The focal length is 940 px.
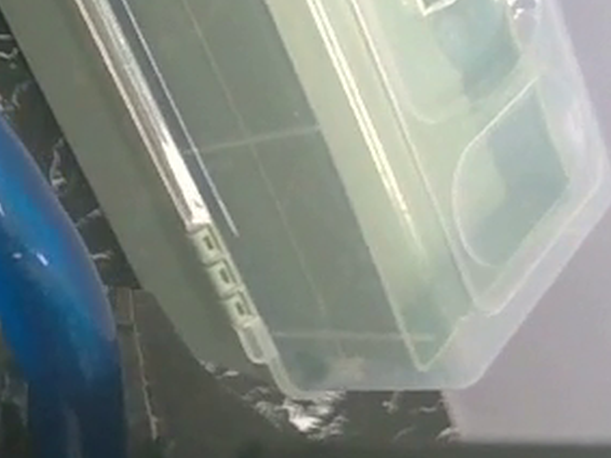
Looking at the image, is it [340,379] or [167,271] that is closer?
[340,379]

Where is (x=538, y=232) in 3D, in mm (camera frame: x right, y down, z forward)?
(114, 1, 512)

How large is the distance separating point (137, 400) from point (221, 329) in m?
0.432

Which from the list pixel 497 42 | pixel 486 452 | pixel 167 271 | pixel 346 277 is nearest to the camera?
pixel 486 452

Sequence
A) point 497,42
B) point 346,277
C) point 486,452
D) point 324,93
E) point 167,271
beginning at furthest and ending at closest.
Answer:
point 167,271
point 497,42
point 346,277
point 324,93
point 486,452

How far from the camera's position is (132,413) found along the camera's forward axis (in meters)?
0.093

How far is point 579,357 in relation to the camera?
72.8 centimetres

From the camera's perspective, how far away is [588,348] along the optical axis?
72.0 cm

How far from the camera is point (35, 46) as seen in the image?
49.3 cm

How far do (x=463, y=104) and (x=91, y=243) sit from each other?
0.228m

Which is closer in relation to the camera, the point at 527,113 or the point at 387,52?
the point at 387,52

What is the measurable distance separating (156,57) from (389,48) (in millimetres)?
105

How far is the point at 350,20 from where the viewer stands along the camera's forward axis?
411mm

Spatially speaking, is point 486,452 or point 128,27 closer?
point 486,452

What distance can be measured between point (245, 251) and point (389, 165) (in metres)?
0.092

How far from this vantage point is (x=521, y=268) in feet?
1.633

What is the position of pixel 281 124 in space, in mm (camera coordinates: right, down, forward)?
(-12, -47, 425)

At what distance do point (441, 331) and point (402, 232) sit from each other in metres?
0.053

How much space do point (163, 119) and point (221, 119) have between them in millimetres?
33

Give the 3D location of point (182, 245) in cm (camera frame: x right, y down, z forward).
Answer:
(-6.6, 0.9, 49.9)

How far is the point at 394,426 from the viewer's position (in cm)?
76.2

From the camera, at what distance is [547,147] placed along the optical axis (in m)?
0.518

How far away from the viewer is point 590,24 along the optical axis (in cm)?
60.4
